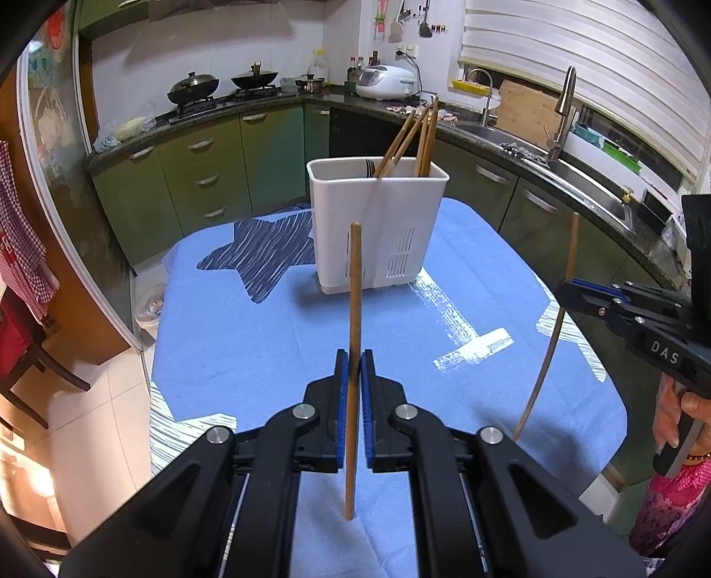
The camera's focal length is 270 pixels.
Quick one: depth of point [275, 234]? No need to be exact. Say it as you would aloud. Forty-three centimetres
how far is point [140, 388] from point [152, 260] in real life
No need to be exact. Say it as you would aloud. Eighty-four centimetres
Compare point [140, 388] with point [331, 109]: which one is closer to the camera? Point [140, 388]
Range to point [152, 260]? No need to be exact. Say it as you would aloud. One hundred thirty-five centimetres
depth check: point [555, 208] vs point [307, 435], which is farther Point [555, 208]
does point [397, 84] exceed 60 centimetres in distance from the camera Yes
